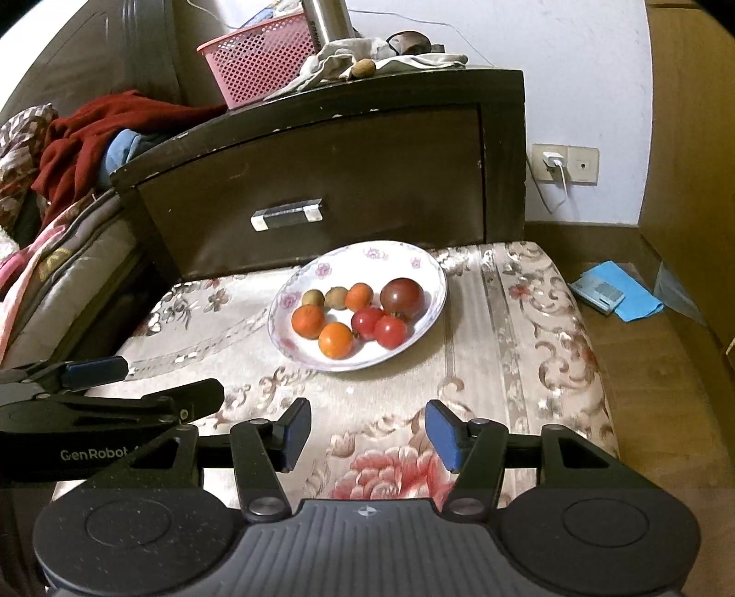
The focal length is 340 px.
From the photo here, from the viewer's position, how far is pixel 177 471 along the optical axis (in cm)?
6.1

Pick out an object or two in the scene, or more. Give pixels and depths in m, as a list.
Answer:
- large dark tomato [402,297]: 0.308 m
- pink basket [261,60]: 0.416 m
- drawer [317,183]: 0.359 m
- white floral plate [413,256]: 0.364 m

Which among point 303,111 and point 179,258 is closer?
point 303,111

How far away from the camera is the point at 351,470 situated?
0.24 metres

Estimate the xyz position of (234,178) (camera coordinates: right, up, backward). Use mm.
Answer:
(-164, 175, -362)

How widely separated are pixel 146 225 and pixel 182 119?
0.21 m

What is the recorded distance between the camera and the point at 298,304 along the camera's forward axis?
1.230ft

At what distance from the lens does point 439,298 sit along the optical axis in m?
0.31

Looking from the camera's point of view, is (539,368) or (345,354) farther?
(345,354)

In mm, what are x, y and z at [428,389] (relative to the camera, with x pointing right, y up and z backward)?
(48, -55, -278)

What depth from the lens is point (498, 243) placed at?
14.72 inches

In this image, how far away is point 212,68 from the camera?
41.7cm

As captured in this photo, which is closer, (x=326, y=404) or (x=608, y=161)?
(x=326, y=404)

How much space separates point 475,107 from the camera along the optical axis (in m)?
0.27

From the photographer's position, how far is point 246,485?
6.2cm

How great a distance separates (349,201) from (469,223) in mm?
139

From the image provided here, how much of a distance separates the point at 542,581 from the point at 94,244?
57.5 cm

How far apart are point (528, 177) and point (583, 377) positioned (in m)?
0.60
